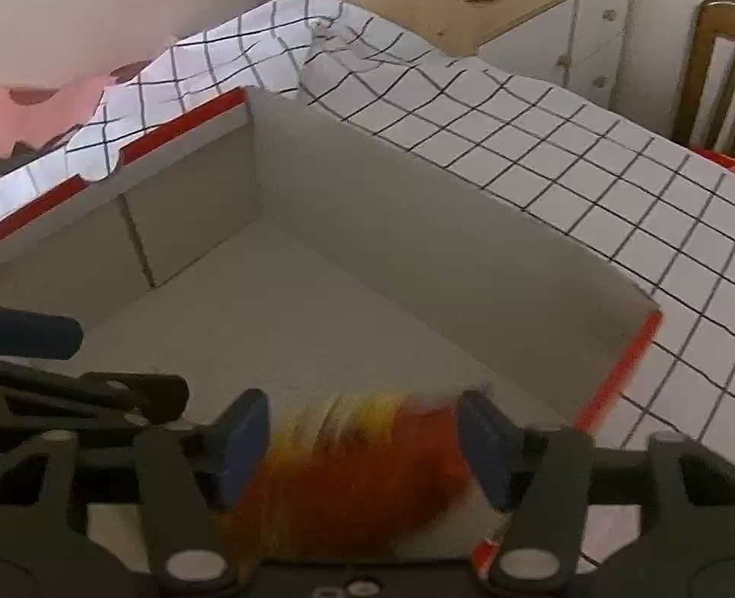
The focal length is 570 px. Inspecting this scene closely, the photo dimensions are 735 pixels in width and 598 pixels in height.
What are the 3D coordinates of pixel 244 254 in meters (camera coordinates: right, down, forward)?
(-0.085, -0.030, 0.383)

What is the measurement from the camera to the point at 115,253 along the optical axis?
0.324 meters

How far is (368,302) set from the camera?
0.351 meters

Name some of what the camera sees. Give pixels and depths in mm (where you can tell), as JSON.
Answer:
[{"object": "blurred orange-red packet", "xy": [363, 483]}, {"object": "tablecloth", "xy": [720, 286], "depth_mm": 350}, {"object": "cluttered cabinet", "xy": [454, 4], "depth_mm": 542}, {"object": "box", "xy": [454, 202], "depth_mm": 270}]

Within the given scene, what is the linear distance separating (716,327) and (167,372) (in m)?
0.354

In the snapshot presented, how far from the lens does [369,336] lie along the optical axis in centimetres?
33.5

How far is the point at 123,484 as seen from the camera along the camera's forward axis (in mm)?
81

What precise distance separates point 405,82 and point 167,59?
0.817 feet

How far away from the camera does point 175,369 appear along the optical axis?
0.324 meters

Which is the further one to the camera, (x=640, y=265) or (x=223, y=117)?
(x=640, y=265)

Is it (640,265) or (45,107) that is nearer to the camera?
(640,265)

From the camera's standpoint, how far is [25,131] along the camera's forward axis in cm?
49.1

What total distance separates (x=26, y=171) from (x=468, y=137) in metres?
0.387

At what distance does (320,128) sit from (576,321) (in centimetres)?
17.6

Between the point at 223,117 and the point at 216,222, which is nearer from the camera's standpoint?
the point at 223,117

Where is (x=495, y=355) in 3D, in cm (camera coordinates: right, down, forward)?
(7.0, 3.1, 30.6)

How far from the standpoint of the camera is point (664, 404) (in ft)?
0.969

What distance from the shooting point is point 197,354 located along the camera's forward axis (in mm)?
330
